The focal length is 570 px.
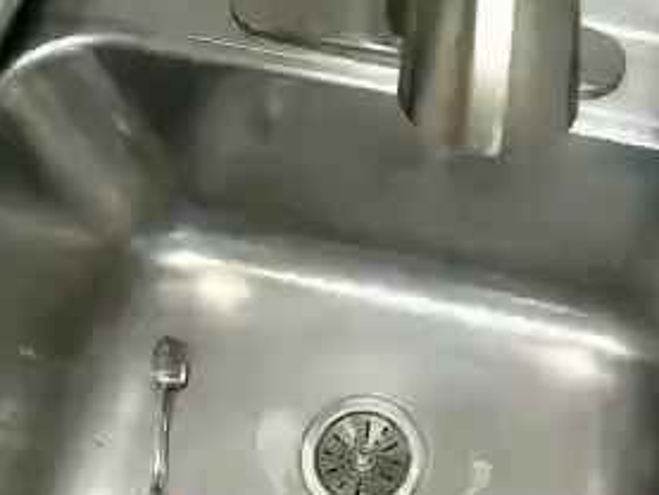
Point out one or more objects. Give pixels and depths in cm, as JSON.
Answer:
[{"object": "round drain", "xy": [360, 458], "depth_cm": 48.5}, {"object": "stainless steel sink", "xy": [281, 329], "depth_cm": 54.5}]

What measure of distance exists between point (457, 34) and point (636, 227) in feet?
1.055

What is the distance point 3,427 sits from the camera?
0.440 meters

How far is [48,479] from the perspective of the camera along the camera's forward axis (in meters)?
0.482

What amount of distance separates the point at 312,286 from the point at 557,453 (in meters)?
0.275

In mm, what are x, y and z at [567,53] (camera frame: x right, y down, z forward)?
(64, -51, 160)

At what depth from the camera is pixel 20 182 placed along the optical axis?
0.459 metres

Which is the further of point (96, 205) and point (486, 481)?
point (96, 205)

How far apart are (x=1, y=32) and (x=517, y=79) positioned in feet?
1.220

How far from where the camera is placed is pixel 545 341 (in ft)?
1.661

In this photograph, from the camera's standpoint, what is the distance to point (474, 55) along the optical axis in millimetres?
162

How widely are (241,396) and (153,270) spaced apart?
0.465 ft

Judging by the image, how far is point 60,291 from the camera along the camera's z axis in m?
0.489

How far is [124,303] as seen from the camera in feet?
1.798

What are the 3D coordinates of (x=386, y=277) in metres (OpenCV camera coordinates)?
(0.053, 0.028, 0.539)

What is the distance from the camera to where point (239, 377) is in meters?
0.531

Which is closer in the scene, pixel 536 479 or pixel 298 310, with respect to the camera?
pixel 536 479

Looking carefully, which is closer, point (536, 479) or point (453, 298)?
point (536, 479)
